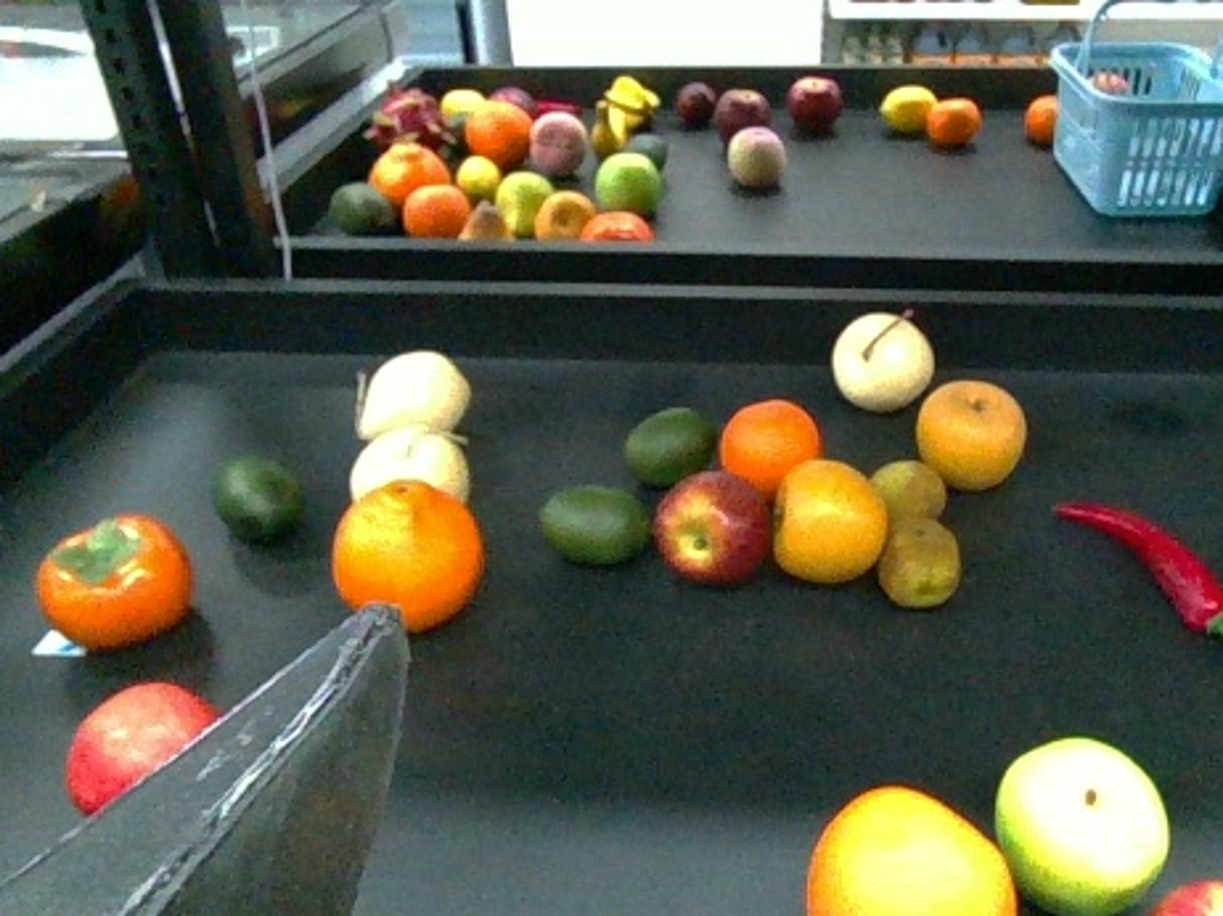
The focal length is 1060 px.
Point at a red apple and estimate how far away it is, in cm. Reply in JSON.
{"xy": [713, 528], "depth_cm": 70.9}
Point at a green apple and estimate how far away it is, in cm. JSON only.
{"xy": [1084, 827], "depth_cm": 50.4}
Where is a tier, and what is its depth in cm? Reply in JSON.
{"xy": [686, 769], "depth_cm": 60.8}
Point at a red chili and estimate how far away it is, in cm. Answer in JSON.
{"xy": [1152, 559], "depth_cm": 74.5}
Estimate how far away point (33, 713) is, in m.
0.647
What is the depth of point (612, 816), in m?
0.581
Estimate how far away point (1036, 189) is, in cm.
144.1
